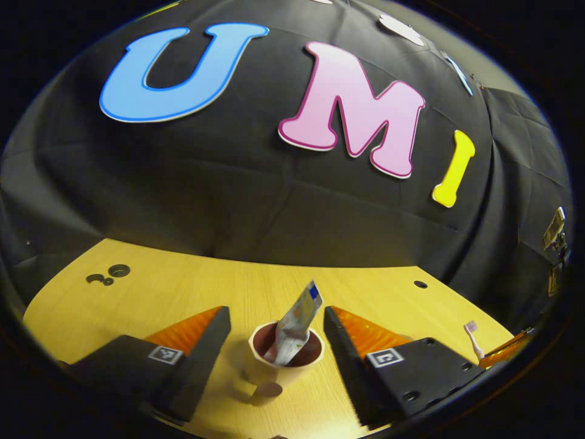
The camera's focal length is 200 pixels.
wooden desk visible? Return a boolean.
true
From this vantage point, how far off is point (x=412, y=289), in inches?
I'd estimate 18.0 in.
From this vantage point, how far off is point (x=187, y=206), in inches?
Close to 13.6 in.
